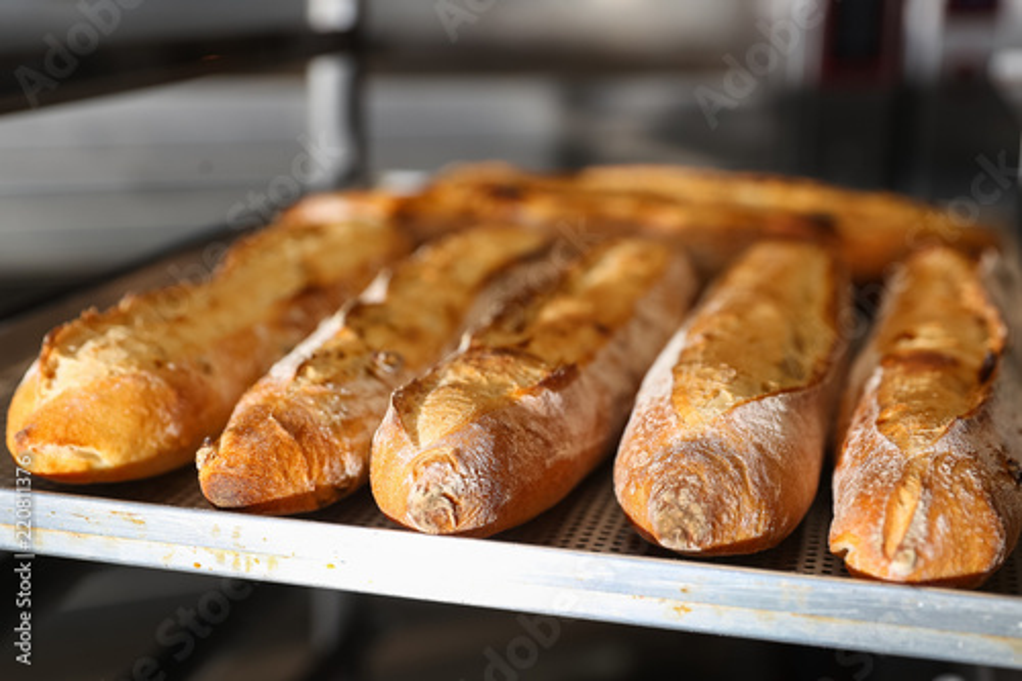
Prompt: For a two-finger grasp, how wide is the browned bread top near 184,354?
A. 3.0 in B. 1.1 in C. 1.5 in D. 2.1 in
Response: A. 3.0 in

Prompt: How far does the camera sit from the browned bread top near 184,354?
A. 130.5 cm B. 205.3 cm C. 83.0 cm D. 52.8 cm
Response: C. 83.0 cm

